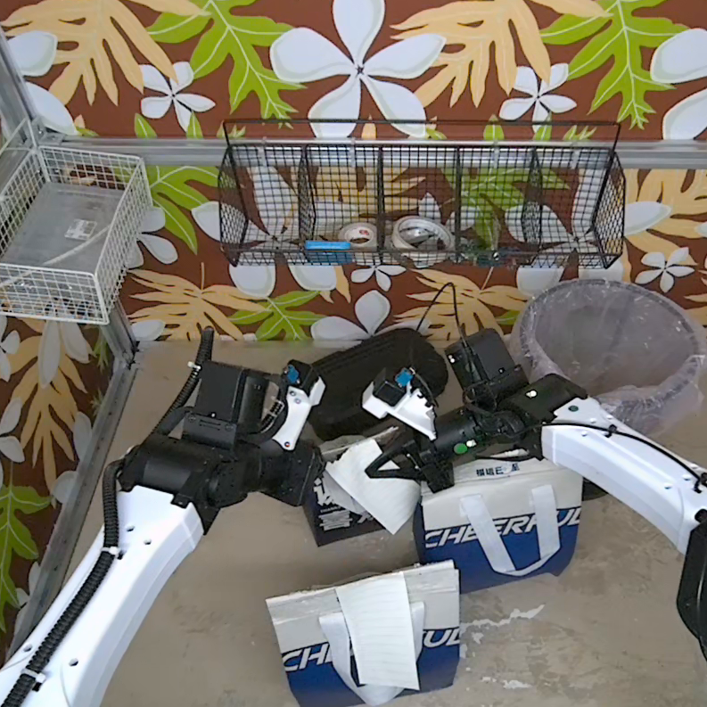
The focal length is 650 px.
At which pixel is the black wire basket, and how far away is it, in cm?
(308, 192), 98.1 cm
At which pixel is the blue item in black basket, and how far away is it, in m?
(318, 250), 0.910 m
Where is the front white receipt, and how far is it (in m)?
(377, 613), 0.678 m
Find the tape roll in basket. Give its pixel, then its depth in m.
(423, 238), 0.992 m
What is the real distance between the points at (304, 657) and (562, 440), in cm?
36.1
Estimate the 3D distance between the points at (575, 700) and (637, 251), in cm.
72.0
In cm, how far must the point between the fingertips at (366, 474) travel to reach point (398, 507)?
6.1
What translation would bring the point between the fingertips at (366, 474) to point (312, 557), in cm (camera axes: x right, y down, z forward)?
-8.8, 13.6, 15.0
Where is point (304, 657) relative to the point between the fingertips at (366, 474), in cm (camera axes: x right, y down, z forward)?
-6.1, 18.8, -10.2
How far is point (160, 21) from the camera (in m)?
0.83
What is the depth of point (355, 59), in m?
0.87
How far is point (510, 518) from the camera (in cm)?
79.1
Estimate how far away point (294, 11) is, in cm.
81.6
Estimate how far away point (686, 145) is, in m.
0.96
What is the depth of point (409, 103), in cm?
90.7
